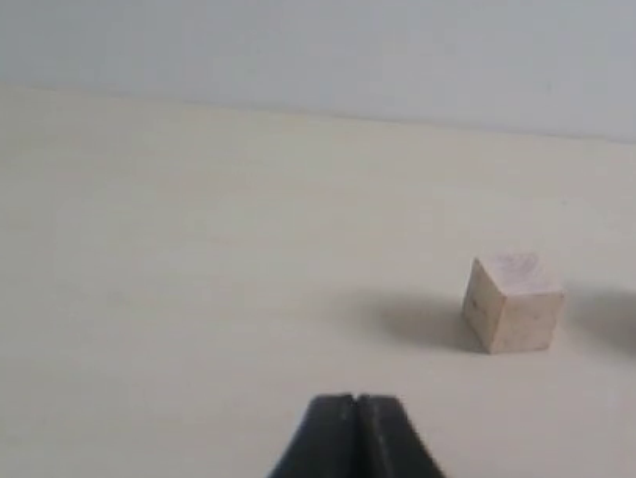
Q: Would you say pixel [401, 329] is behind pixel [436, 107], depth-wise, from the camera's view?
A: no
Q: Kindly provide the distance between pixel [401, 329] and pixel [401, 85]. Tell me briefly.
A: Estimated: 289 millimeters.
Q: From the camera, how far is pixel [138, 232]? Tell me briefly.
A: Estimated at 497 millimeters.
